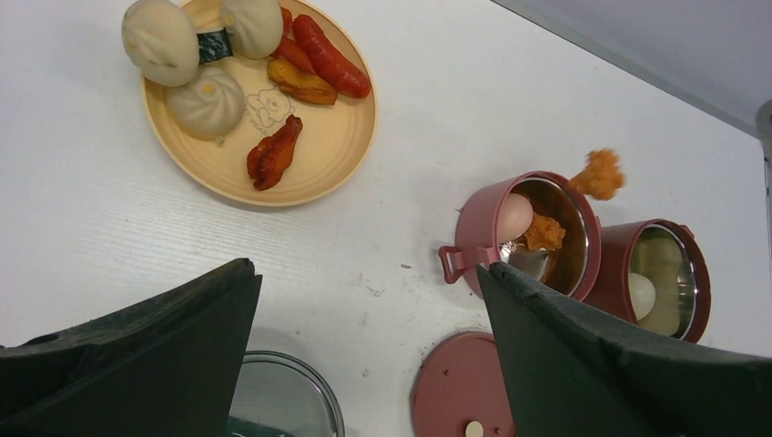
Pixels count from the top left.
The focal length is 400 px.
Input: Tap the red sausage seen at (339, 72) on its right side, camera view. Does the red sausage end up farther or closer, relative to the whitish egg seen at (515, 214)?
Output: Farther
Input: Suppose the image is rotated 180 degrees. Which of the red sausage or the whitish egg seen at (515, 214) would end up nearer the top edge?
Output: The whitish egg
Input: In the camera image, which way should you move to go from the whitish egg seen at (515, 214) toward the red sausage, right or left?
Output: Left
